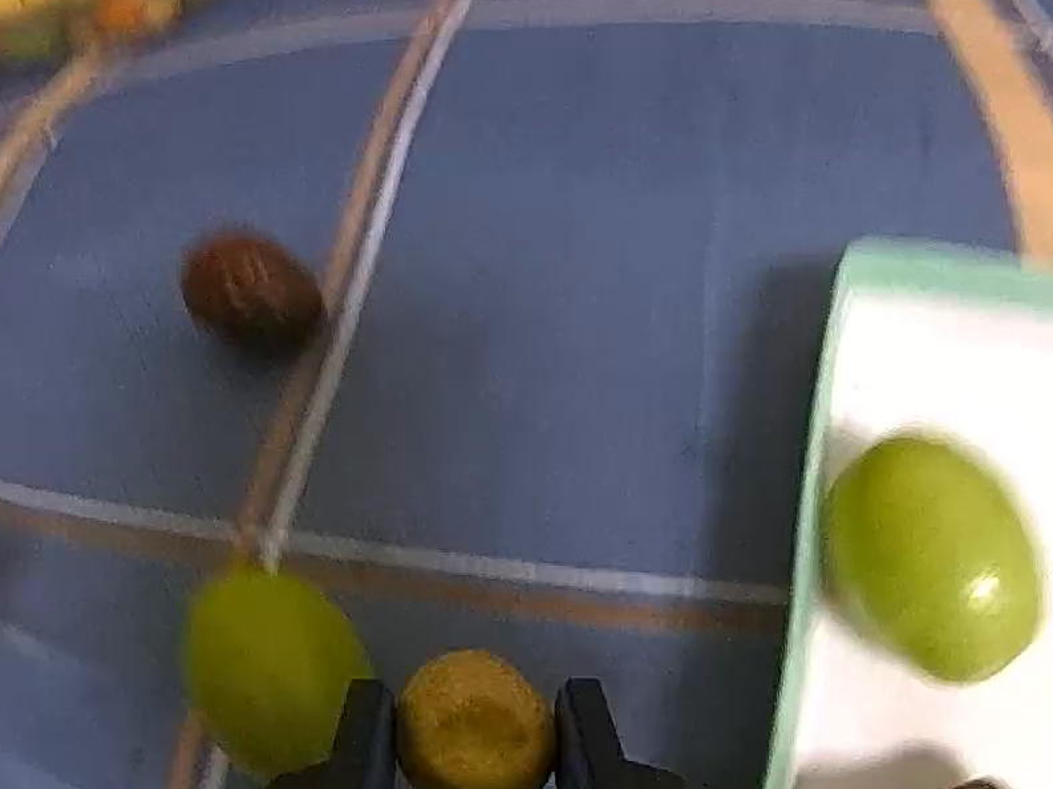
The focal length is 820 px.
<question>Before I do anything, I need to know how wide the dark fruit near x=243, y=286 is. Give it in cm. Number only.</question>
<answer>3.0</answer>
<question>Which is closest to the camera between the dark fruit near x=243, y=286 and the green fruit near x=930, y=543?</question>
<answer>green fruit</answer>
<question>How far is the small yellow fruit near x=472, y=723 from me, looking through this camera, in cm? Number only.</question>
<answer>10.8</answer>
